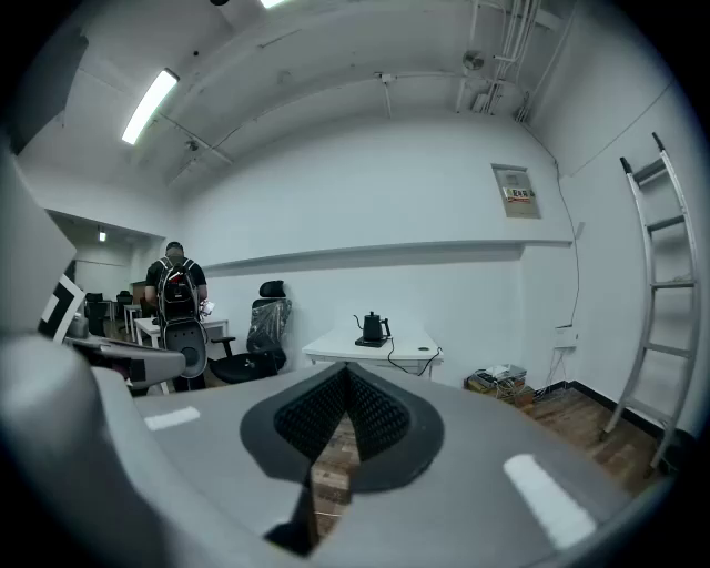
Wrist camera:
> Compare the spot at pixel (236, 221) with the kettle at (374, 327): which one is closer to the camera?
the kettle at (374, 327)
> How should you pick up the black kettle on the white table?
By its handle, keeping it upright
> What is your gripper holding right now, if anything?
Nothing, it's empty
> Length of the straight line joining the spot at pixel (334, 160) and the kettle at (374, 327)?
5.4 feet
> What depth would a depth sensor at the camera report for the spot at pixel (262, 245)?
5.4 feet
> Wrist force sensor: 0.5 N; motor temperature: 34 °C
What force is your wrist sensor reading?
My wrist force sensor reads 0.5 N.
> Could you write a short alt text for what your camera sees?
A wide fisheye view of a white-walled office with a ladder, a desk chair, a table and a person wearing a backpack.
